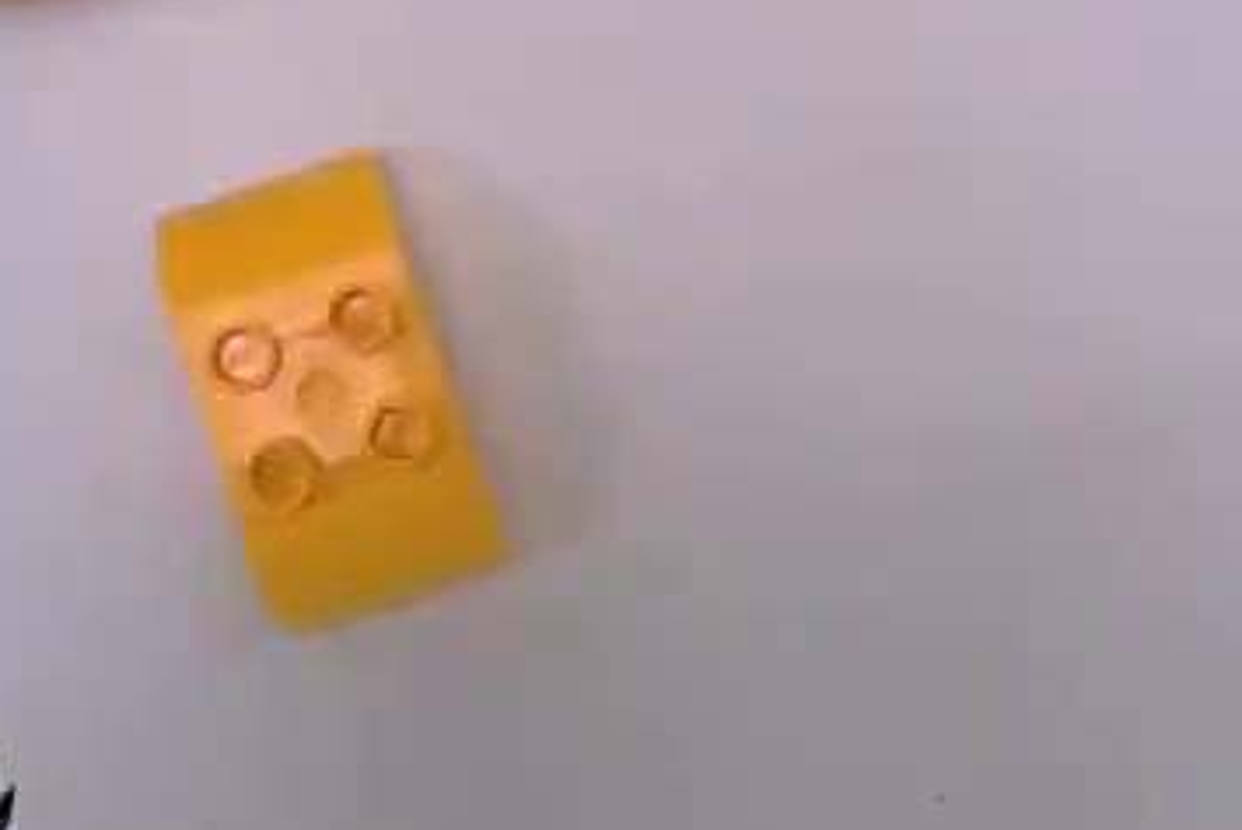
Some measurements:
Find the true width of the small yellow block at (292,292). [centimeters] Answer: 3.2 centimeters
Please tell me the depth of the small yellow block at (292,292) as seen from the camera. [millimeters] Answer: 180 millimeters
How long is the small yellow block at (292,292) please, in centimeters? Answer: 6.1 centimeters
